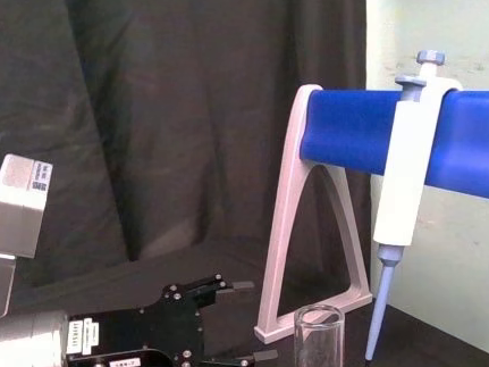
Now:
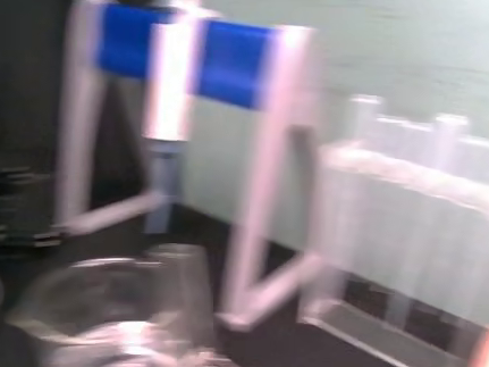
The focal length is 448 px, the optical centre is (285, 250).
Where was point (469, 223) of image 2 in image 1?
out of view
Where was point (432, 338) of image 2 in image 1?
out of view
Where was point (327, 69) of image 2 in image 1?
out of view
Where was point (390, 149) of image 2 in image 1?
out of view
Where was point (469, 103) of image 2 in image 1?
out of view
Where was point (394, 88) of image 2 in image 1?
out of view
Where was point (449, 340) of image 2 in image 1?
out of view
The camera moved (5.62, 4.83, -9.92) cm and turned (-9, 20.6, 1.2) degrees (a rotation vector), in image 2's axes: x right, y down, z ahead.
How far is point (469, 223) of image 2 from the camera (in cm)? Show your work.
Same point in image 1: out of view, so can't triangulate
Estimated depth ≈ 71.5 cm
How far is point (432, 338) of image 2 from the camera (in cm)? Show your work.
Same point in image 1: out of view, so can't triangulate
Estimated depth ≈ 46.3 cm
